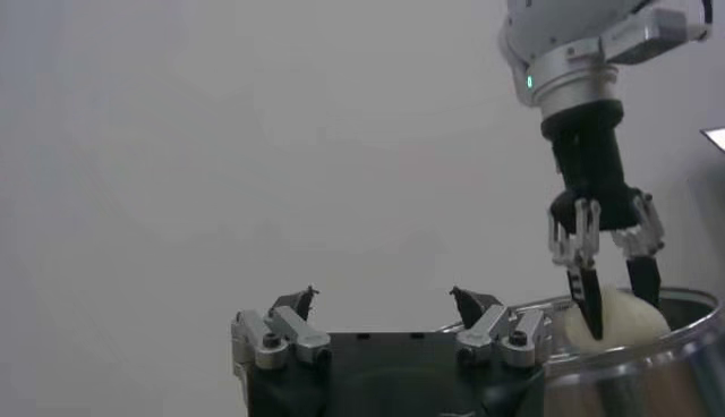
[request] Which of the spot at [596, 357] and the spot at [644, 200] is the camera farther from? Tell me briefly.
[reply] My answer is the spot at [644, 200].
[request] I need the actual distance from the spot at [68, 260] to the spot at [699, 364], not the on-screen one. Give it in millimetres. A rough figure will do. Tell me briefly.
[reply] I get 799 millimeters.
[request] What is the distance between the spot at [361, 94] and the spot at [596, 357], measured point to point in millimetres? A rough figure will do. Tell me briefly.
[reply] About 603 millimeters.
